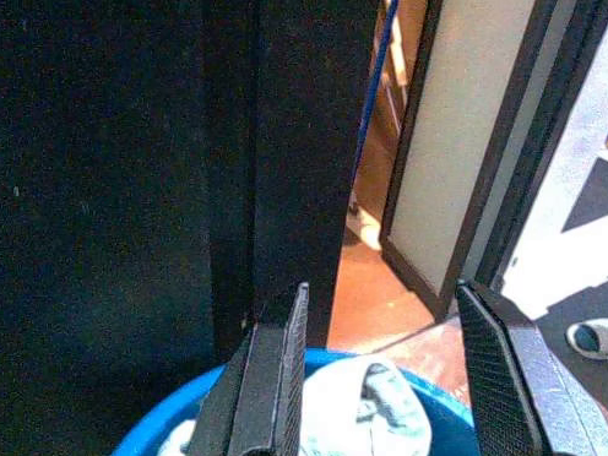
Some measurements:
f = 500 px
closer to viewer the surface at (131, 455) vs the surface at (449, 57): the surface at (131, 455)
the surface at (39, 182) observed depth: 11in
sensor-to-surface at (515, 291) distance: 54in
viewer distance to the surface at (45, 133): 10in
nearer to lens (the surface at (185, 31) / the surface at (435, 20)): the surface at (185, 31)
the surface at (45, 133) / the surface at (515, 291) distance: 53in
